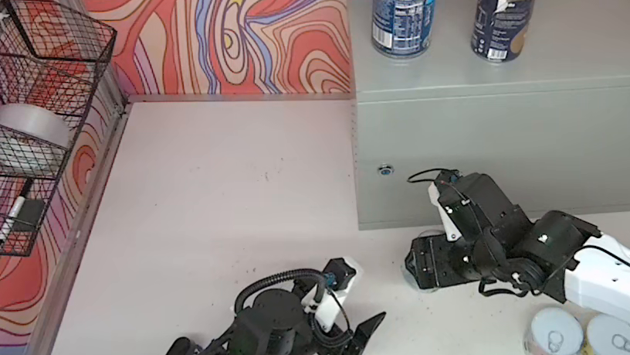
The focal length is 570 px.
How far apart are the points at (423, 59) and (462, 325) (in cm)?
42.8
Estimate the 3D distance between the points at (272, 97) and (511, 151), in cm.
57.8
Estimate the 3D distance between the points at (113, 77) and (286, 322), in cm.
82.1
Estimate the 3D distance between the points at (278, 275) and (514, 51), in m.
0.447
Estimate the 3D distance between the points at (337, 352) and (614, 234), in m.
0.591
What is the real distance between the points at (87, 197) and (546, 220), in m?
0.902
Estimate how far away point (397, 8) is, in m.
0.732
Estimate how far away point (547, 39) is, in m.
0.830
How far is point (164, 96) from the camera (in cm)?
126.6
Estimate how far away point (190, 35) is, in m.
1.157
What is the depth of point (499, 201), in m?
0.626
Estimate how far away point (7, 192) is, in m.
0.756
